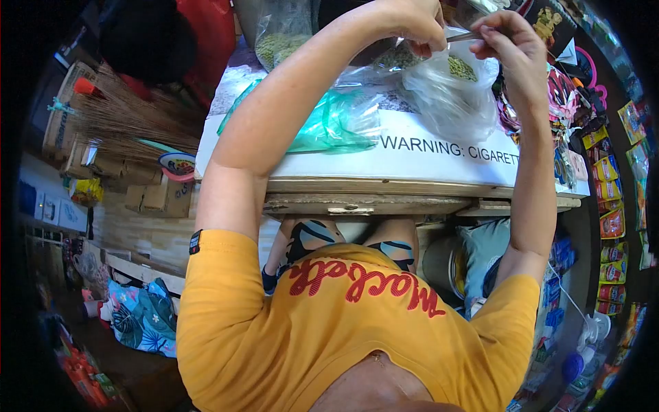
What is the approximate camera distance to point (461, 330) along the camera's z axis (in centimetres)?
18.8

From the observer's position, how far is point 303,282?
25.0 cm

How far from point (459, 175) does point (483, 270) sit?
1.421ft

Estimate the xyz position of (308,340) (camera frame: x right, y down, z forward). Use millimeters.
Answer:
(-29, 120, 157)

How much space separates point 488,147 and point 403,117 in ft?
0.540

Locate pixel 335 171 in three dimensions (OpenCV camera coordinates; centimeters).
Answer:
(-0.7, -4.3, 27.2)

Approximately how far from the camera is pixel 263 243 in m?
0.981

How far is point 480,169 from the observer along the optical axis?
28.2cm

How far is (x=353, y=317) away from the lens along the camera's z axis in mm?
212

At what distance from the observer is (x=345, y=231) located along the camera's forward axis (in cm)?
102.9

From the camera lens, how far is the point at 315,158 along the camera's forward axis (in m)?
0.271

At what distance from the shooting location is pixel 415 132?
0.287 metres

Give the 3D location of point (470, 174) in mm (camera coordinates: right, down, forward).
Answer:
(200, -47, 280)

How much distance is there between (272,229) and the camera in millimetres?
1011
